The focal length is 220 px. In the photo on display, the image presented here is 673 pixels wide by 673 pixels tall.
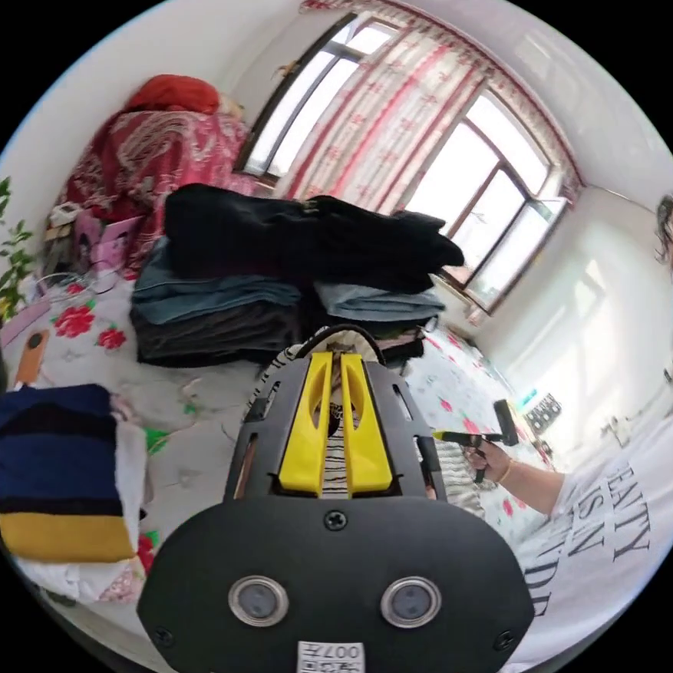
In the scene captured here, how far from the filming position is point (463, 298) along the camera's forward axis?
208.2 centimetres

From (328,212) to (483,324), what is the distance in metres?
2.51

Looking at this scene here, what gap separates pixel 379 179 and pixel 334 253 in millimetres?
1365

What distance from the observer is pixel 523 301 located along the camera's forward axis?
5.541 ft

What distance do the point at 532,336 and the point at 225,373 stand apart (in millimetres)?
2489

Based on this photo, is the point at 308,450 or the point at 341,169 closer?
the point at 308,450

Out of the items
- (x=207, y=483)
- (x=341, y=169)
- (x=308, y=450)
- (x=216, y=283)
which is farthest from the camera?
(x=341, y=169)

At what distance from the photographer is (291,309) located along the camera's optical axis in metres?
0.49

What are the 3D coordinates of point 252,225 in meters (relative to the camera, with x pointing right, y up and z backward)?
(-0.149, 0.200, -0.346)

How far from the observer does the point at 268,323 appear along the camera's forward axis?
18.85 inches

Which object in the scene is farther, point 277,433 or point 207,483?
point 207,483

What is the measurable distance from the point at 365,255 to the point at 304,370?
1.223ft

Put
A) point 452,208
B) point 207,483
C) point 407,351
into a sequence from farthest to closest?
point 452,208
point 407,351
point 207,483

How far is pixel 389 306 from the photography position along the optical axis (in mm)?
488

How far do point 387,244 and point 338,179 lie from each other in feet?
4.06

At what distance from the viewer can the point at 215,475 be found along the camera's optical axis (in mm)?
319

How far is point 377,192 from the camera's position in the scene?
1376 mm

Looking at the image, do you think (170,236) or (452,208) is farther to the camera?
(452,208)

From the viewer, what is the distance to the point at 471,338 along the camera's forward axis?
2326 mm

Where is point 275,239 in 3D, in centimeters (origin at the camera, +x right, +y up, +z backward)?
(-11.2, 18.0, -37.2)

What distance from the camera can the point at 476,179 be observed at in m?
1.50

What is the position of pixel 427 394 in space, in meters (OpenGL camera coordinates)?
(0.429, -0.264, -0.934)

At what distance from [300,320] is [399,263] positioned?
0.27 m
